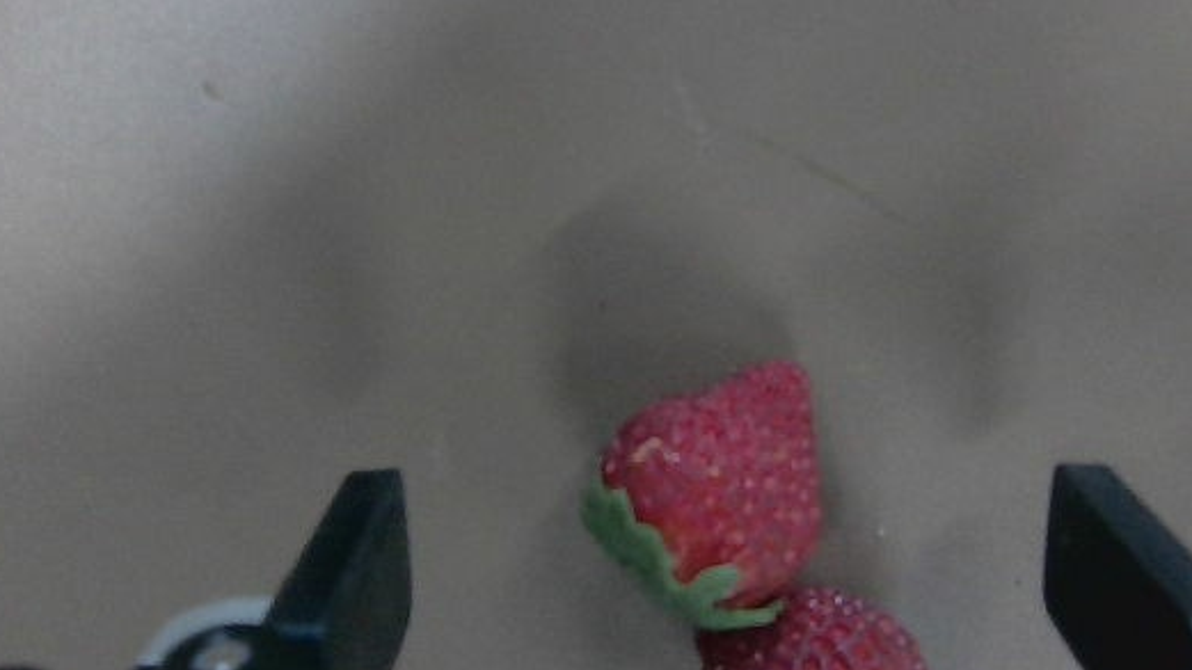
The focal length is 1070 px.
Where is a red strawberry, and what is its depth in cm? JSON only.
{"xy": [705, 492], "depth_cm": 13.1}
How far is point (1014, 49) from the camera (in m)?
0.147
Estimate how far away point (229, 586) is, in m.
0.166
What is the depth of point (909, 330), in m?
0.154
